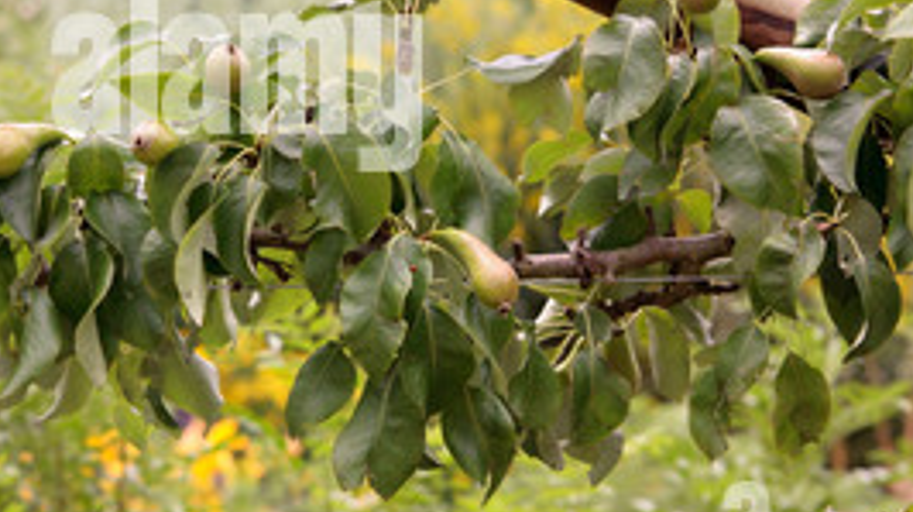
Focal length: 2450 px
What's the camera depth reading for the tied branch seen at x=588, y=266?
[1] 4.0ft [2] 15.4ft [3] 7.8ft
[1] 4.0ft
